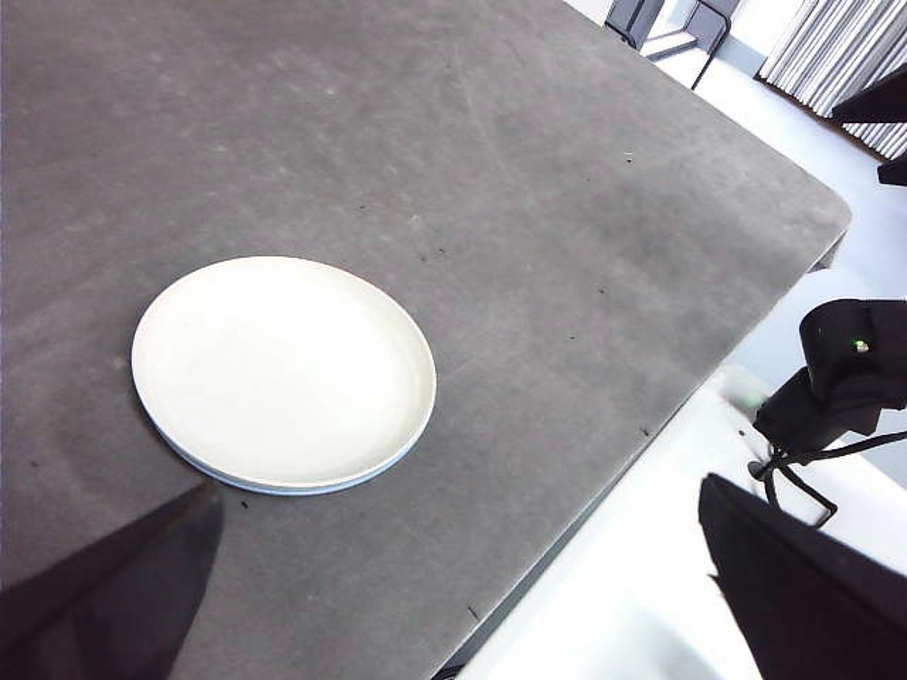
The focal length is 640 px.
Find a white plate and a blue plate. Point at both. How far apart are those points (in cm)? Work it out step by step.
White plate: pixel (282, 371), depth ≈ 47.7 cm
Blue plate: pixel (305, 488), depth ≈ 41.2 cm
Difference in the image plane ≈ 7.8 cm
Depth difference = 47.7 - 41.2 = 6.5 cm
Straight-line distance = √(difference in the image plane² + depth difference²) = √(7.8² + 6.5²) = 10.2 cm
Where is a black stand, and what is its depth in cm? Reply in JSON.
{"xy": [836, 374], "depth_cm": 49.1}
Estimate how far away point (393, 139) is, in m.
0.70
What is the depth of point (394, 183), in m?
0.66
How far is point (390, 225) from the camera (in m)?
0.61
